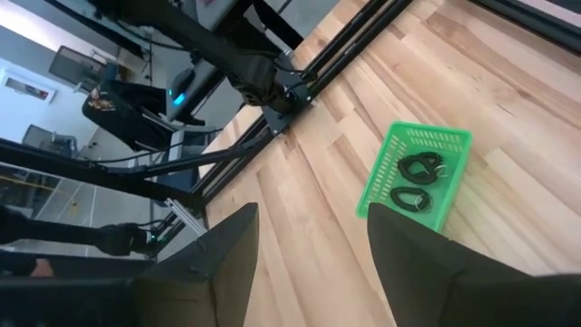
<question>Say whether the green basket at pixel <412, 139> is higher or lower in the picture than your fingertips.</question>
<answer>The green basket at pixel <412, 139> is higher in the picture.</answer>
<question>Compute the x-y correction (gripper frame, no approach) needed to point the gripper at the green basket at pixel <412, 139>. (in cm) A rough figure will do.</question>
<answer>Go 18 cm right and 6 cm down.</answer>
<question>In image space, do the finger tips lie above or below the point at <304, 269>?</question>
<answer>In the camera image, the finger tips are above the point at <304, 269>.</answer>
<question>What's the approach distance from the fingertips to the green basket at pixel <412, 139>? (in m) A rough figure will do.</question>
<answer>Approx. 0.34 m.</answer>
